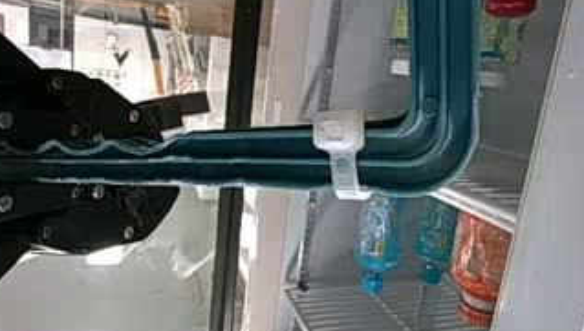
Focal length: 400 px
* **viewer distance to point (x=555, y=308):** 17 cm
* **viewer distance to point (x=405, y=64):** 49 cm
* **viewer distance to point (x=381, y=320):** 63 cm
